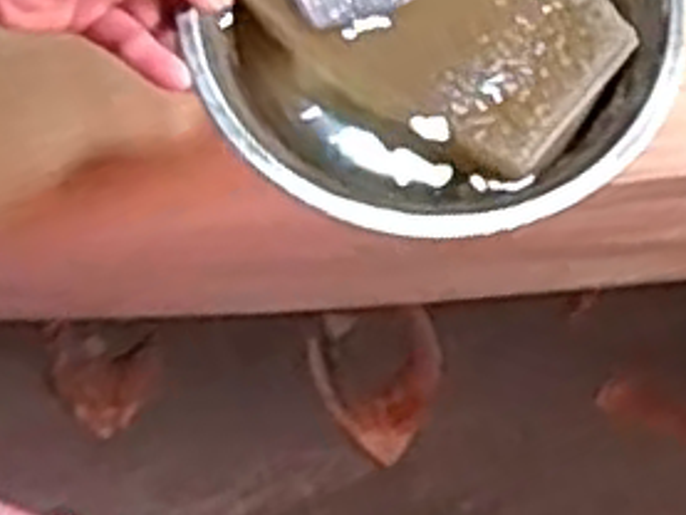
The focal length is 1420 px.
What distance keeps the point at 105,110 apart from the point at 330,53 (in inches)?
8.52

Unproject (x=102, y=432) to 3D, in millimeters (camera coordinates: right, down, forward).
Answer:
(-234, 170, 1408)

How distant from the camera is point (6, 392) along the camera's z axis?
1.399 m

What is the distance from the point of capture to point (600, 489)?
4.572ft

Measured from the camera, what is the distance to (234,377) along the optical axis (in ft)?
4.625

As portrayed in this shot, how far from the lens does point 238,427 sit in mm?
1406

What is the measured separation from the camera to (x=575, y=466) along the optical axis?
1.400m

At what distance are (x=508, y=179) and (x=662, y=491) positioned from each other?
0.945 meters

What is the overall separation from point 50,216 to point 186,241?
7.7 cm

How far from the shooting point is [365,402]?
4.571ft

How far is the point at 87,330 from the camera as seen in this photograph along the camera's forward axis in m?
1.405

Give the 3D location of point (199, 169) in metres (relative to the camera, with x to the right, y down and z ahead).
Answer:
(-0.072, -0.044, 0.713)

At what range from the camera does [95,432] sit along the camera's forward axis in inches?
55.40

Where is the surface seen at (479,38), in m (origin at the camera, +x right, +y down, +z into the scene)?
(0.051, -0.083, 0.531)

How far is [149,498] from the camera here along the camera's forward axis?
1400 mm

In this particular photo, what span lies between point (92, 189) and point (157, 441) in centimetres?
72.8

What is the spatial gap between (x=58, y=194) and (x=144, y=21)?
20.6cm
